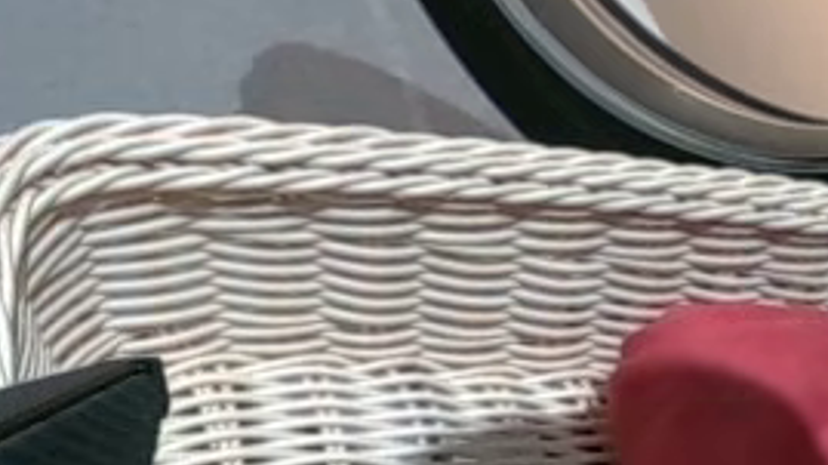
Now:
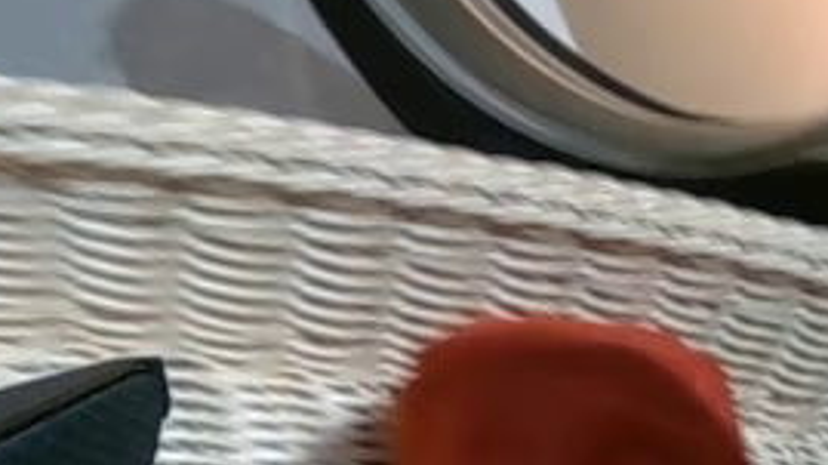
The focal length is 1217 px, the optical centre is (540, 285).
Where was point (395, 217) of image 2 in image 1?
[598, 222]
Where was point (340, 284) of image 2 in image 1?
[553, 288]
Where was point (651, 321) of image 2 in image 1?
[826, 305]
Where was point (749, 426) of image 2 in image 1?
out of view
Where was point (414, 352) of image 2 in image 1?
[615, 347]
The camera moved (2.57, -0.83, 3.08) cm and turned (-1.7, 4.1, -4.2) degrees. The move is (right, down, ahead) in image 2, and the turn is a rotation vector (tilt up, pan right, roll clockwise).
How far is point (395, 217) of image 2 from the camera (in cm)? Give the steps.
Match in image 1: (598, 222)
Lens distortion: small
Corrected for the turn = (598, 222) rotated by (1.7, -4.1, 4.2) degrees = (517, 187)
Parallax in x = 517 - 395 = 122 px
Pixels from centre = 517 - 540 = -23 px
Depth = (focal length * move right - pixels from centre * move ahead) / parallax = (1217 * 2.57 - (-23) * 3.08) / 122 = (3127.69 - (-70.84)) / 122 = 3198.53 / 122 = 26.2 cm
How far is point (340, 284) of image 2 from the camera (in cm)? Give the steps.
Match in image 1: (553, 288)
Lens distortion: small
Corrected for the turn = (553, 288) rotated by (1.7, -4.1, 4.2) degrees = (467, 250)
Parallax in x = 467 - 340 = 127 px
Pixels from centre = 467 - 540 = -73 px
Depth = (focal length * move right - pixels from centre * move ahead) / parallax = (1217 * 2.57 - (-73) * 3.08) / 127 = (3127.69 - (-224.84)) / 127 = 3352.53 / 127 = 26.4 cm
